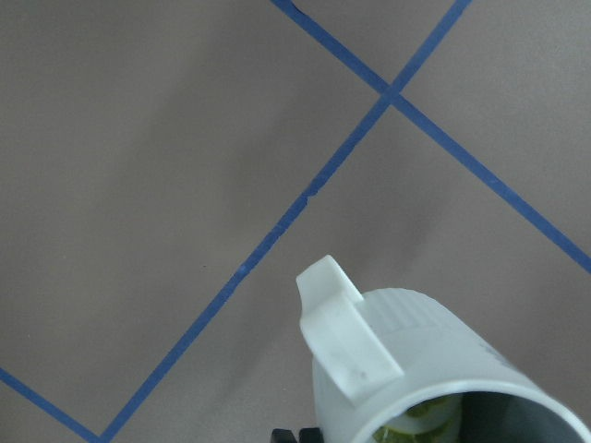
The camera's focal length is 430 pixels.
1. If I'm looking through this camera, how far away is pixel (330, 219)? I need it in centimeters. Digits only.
35.1
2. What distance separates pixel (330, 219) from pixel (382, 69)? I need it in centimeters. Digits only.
12.3
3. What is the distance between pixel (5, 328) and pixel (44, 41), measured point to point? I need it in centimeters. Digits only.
24.0
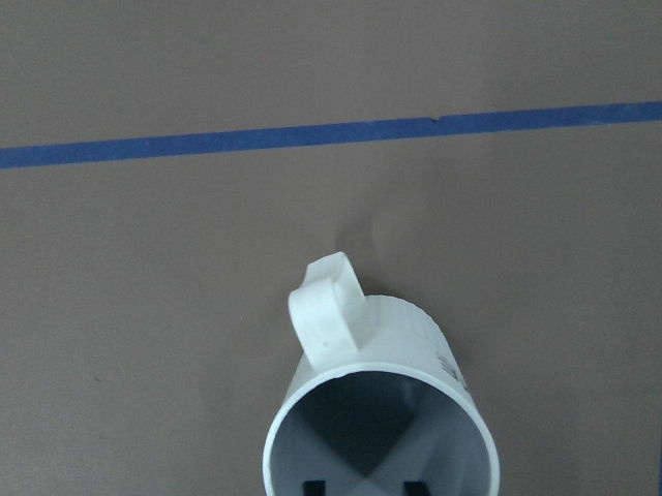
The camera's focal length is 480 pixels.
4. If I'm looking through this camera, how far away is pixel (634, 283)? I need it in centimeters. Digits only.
26.5
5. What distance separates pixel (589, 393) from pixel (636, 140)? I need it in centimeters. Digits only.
14.2
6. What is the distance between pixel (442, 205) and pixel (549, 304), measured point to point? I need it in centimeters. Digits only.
8.3
